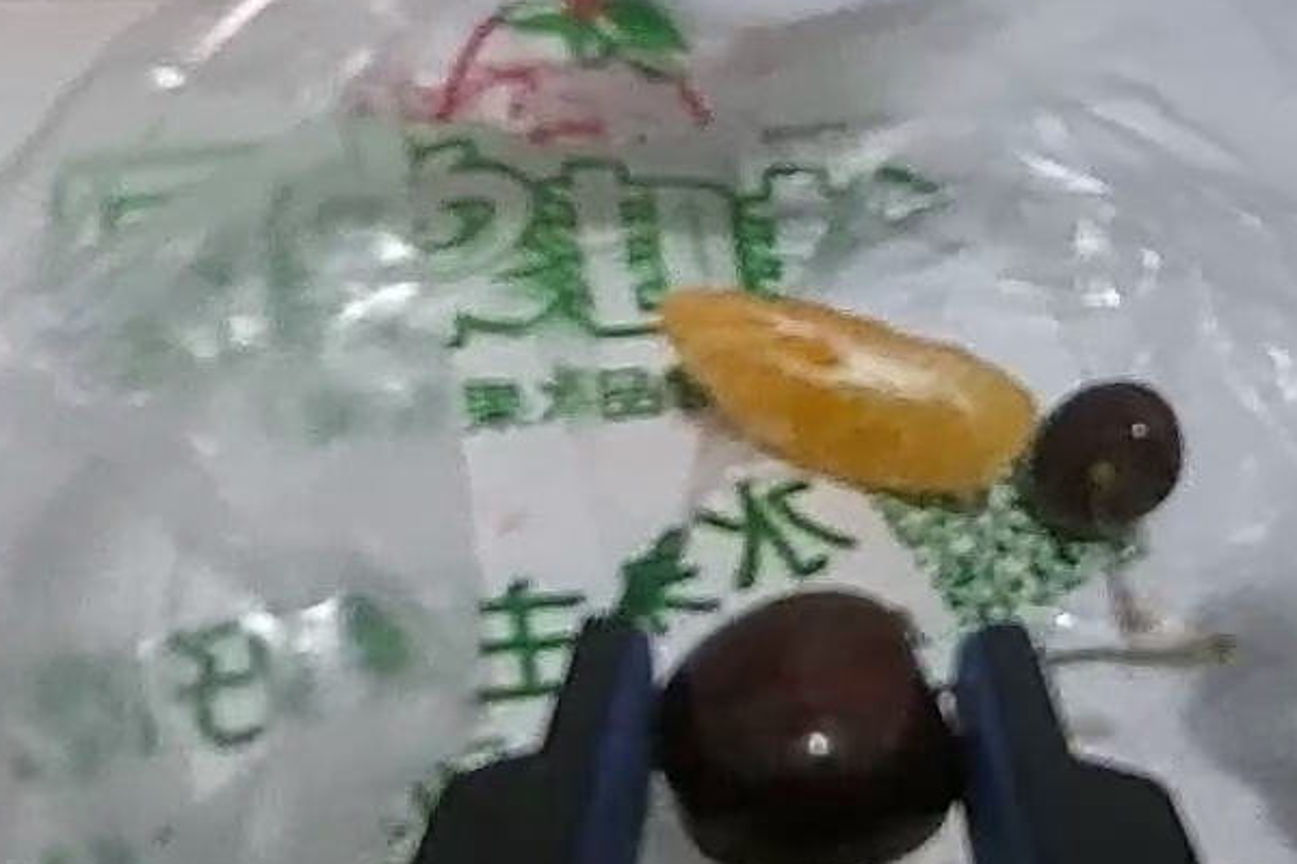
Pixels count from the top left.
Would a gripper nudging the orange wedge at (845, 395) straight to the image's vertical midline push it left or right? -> left
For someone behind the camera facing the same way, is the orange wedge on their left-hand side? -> no
